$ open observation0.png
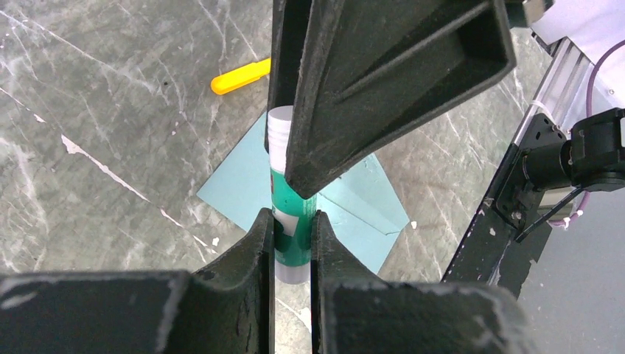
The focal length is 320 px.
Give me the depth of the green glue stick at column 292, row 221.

About 0.123 meters from the camera.

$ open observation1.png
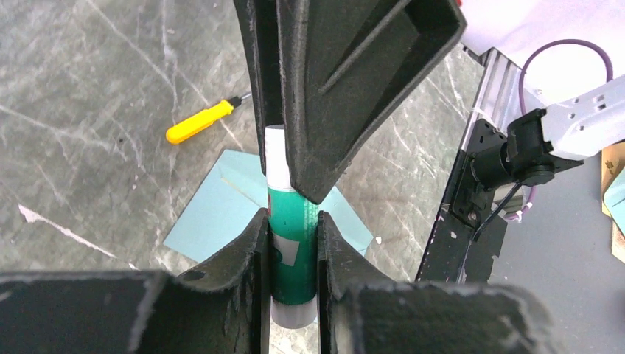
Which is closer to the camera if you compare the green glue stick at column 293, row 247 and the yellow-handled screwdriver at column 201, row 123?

The green glue stick, by the look of it.

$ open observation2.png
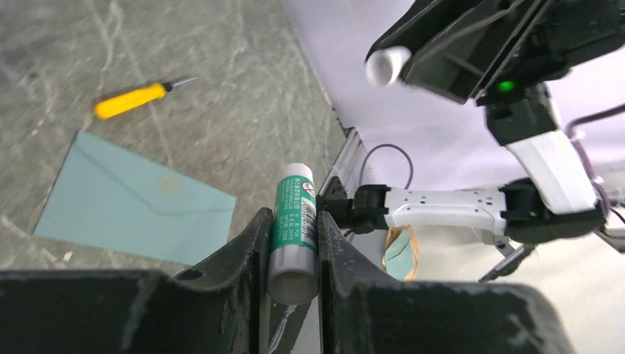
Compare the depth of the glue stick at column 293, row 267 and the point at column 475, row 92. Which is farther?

The point at column 475, row 92 is the farther one.

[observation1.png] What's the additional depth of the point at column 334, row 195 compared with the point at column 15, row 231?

0.121 meters.

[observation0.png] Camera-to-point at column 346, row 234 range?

Somewhere near 0.375 meters.

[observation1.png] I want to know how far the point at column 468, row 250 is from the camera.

Roughly 0.479 meters.

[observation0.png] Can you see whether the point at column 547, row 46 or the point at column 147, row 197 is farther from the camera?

The point at column 547, row 46 is the more distant one.

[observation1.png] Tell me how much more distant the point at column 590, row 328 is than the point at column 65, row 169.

0.208 meters.

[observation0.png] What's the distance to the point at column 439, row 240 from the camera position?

The depth is 0.419 meters.

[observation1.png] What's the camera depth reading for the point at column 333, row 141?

Approximately 0.105 meters.

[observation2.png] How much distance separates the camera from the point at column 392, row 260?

That's 0.967 meters.

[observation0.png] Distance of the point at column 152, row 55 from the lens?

Depth: 0.339 meters.

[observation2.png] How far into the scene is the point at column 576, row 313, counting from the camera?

About 1.347 meters.

